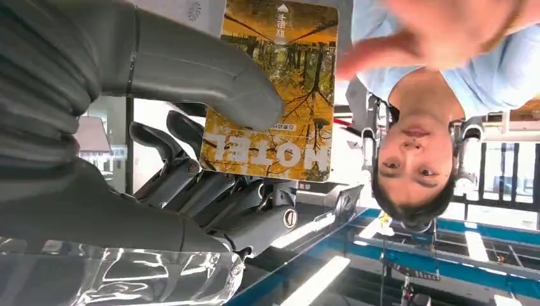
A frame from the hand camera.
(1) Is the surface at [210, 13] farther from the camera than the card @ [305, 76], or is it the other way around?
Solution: the surface at [210, 13]
